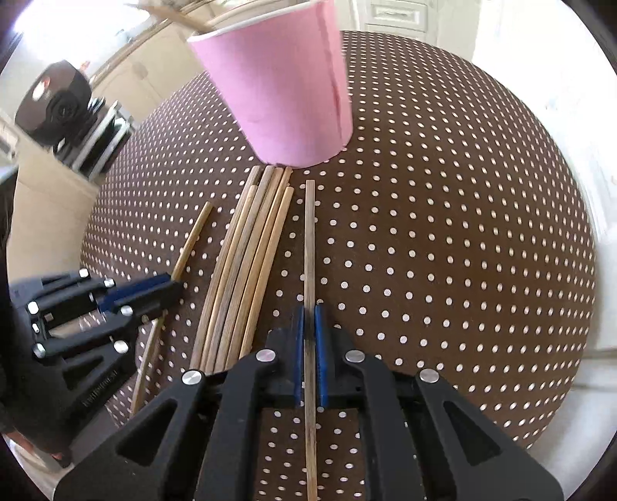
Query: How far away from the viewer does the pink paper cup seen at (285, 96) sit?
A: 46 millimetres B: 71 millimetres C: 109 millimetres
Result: C
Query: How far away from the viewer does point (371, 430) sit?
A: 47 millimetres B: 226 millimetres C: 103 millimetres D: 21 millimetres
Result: A
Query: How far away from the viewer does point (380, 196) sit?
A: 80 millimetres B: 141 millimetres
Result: B
